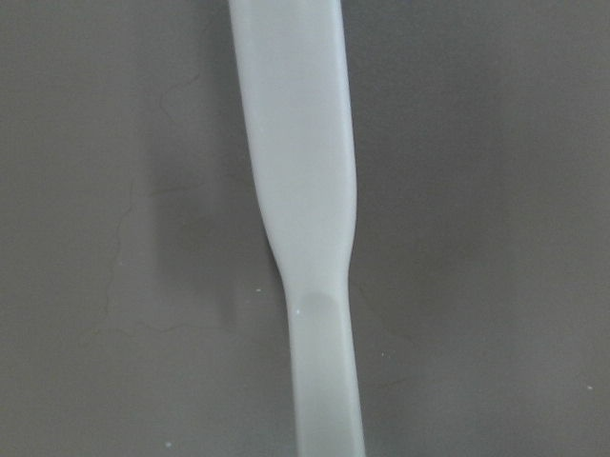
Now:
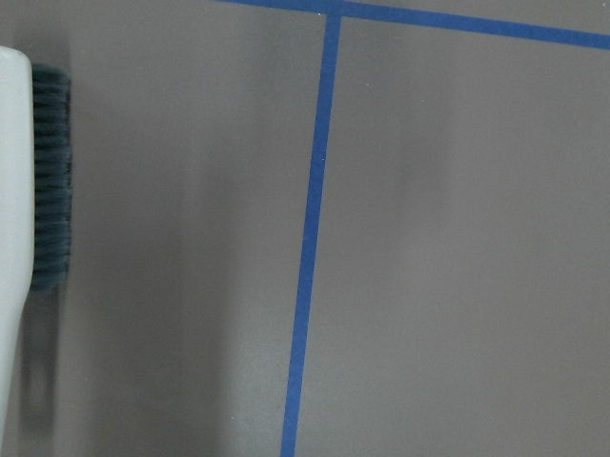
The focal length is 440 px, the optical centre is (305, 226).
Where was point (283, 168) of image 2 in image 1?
out of view
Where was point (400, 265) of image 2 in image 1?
out of view
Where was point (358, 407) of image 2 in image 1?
out of view
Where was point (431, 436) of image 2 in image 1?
out of view
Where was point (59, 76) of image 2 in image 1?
out of view
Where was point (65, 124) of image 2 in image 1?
out of view
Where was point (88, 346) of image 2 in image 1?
[369, 306]
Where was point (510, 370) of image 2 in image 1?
out of view
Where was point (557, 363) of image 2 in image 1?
out of view
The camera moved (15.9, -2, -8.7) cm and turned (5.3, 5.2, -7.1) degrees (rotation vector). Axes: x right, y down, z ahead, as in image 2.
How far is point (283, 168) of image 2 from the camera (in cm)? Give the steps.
Match in image 1: out of view, so can't triangulate
Depth: about 30.8 cm
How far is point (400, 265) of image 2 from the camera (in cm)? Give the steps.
Match in image 1: out of view, so can't triangulate
Depth: about 31.5 cm
